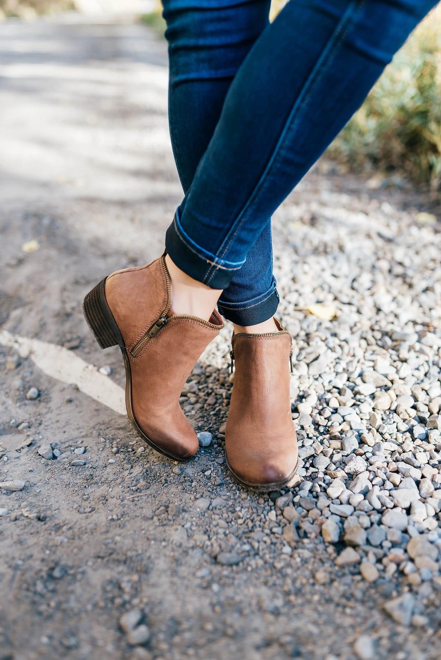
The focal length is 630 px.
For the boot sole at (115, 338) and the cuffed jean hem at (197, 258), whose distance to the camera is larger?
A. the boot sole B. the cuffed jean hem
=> A
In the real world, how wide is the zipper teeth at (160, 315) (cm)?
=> 0.7 centimetres
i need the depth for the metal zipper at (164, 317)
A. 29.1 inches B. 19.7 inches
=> A
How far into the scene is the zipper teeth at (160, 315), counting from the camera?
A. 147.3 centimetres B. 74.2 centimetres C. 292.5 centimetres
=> B
